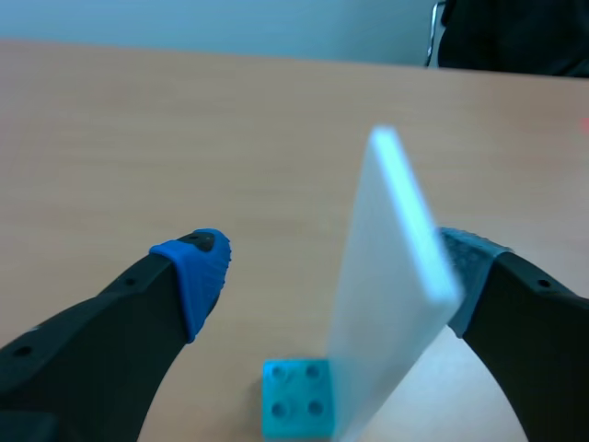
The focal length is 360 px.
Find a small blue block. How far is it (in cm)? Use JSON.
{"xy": [297, 400], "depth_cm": 16.5}
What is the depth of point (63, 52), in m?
0.413
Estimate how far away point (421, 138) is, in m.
0.337
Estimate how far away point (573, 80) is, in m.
0.429
